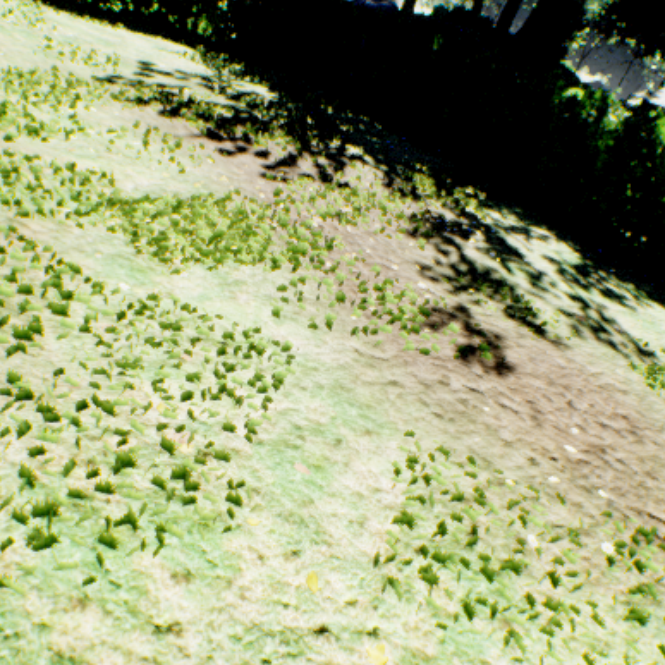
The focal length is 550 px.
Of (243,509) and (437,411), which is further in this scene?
(437,411)

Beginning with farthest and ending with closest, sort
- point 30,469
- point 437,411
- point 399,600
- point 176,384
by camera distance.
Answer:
point 437,411, point 176,384, point 399,600, point 30,469

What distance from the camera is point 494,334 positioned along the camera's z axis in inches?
237

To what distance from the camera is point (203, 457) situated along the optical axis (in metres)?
3.20

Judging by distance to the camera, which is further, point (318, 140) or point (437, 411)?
point (318, 140)

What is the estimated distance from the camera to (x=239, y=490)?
308 cm

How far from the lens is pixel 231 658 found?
2.26m

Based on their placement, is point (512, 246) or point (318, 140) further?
point (318, 140)

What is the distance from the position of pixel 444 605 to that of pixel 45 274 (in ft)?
12.2

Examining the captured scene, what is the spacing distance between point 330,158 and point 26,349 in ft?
25.7

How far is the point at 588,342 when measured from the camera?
6.54m

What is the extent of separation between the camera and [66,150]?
6.62 meters

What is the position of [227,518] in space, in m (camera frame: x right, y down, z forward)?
(-0.57, 1.01, 2.88)

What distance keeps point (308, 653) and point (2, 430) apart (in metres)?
1.91

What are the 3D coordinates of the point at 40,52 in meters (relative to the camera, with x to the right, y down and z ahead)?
(-5.43, -5.13, 10.52)

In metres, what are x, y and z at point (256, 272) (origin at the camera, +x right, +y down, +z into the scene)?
(-0.76, -0.58, 5.53)

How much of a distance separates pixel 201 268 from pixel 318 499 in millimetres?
2835

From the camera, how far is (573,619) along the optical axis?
3072 millimetres

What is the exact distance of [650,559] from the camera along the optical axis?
149 inches

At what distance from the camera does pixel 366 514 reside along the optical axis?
10.7ft

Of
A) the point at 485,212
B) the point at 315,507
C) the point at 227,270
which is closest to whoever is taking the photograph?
the point at 315,507

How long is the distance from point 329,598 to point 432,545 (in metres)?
0.80

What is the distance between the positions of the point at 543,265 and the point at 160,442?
23.5ft
